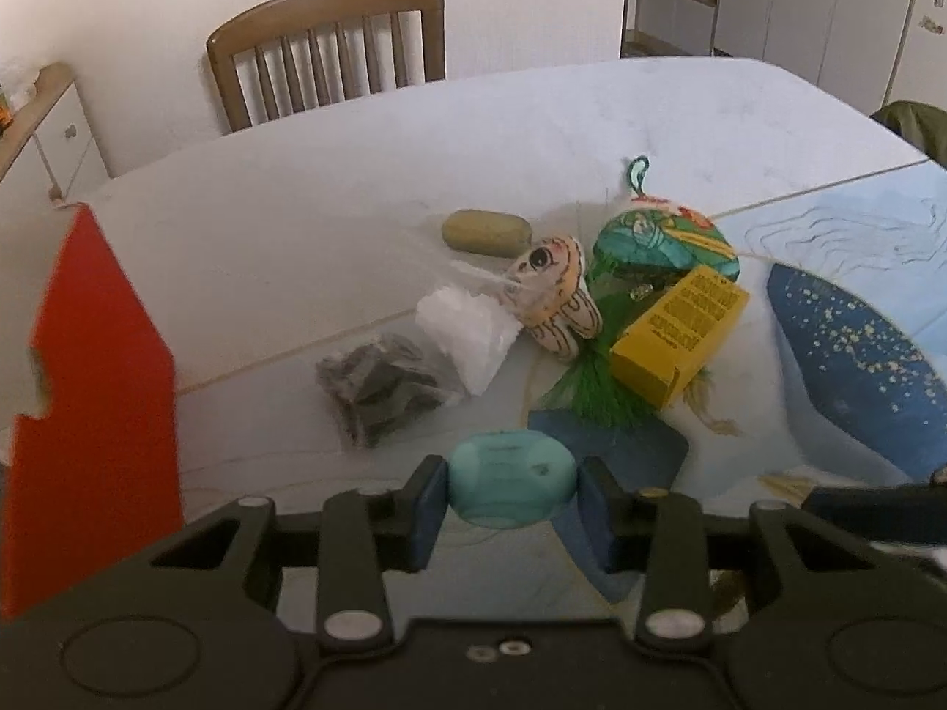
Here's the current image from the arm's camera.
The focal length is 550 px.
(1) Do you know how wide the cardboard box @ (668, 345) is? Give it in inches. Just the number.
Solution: 1.3
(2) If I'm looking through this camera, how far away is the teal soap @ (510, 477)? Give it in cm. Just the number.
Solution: 14.7
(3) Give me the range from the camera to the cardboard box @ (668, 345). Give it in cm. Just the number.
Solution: 22.5
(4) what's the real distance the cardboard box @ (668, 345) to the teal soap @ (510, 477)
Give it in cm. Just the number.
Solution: 10.8
